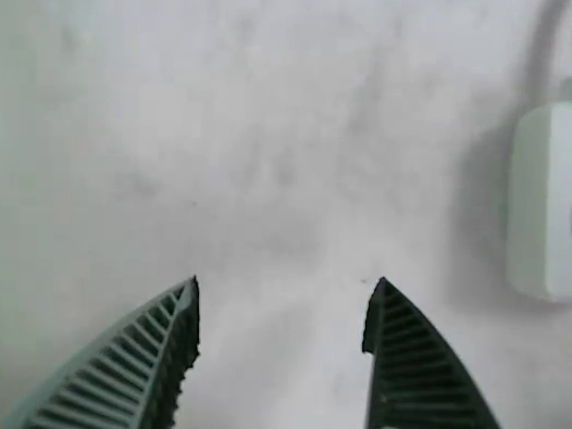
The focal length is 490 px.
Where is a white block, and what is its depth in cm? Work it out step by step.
Position in the image: (544, 201)
Opposite edges: (541, 108), (541, 297)
Span in pixels = 297 - 108 = 189 px
Physical span ≈ 4.7 cm
Distance = focal length × physical span / span in pixels = 490 × 4.7 / 189 = 12.2 cm
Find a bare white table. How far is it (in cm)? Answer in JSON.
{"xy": [206, 110], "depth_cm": 13.5}
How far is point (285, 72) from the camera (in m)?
0.131
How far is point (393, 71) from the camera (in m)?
0.128
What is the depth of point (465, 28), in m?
0.124
